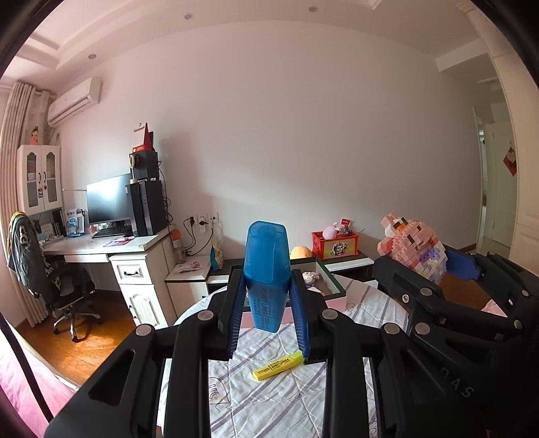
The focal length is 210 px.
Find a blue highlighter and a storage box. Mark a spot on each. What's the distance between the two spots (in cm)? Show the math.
Blue highlighter: pixel (266, 268), depth ~ 9.9 cm
Storage box: pixel (343, 245), depth ~ 143.7 cm
Offset in the image plane ~ 59.0 cm
Depth offset = 143.7 - 9.9 = 133.8 cm
Distance = sqrt(offset in the image plane**2 + depth offset**2) = sqrt(59.0**2 + 133.8**2) = 146.2 cm
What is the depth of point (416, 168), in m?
1.58
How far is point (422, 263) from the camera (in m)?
0.10
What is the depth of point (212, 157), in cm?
146.2
